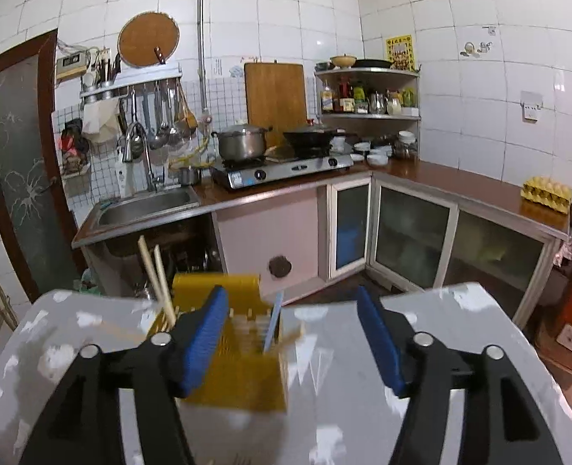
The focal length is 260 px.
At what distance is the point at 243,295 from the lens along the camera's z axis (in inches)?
11.39

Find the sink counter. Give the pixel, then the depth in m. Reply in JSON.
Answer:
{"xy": [141, 207], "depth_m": 1.093}

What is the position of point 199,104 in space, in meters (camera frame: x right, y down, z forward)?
(-0.516, -0.748, 1.348)

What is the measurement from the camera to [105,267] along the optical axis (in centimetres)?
100.1

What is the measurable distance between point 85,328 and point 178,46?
1502 millimetres

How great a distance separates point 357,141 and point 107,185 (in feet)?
5.889

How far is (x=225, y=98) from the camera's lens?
141.3 cm

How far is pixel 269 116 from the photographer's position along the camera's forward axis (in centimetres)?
157.2

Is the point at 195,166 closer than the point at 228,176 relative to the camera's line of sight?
No

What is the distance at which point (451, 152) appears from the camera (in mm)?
1436

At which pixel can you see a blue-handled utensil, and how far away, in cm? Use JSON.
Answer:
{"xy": [273, 322], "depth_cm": 28.6}

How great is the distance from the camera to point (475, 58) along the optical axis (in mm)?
1007

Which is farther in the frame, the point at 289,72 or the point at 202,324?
the point at 289,72

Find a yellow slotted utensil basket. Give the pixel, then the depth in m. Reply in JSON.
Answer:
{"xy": [243, 382], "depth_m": 0.249}

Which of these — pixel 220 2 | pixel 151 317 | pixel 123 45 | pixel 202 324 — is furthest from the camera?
pixel 220 2

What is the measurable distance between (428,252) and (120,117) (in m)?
1.808

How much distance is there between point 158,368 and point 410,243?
4.865 feet

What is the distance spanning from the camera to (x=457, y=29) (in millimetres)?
1004

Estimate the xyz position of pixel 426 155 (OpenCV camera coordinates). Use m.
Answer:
(1.008, -0.541, 1.623)

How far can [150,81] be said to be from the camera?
43.36 inches

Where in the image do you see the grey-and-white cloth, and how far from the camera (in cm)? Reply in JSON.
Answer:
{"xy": [350, 379], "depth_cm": 31.8}
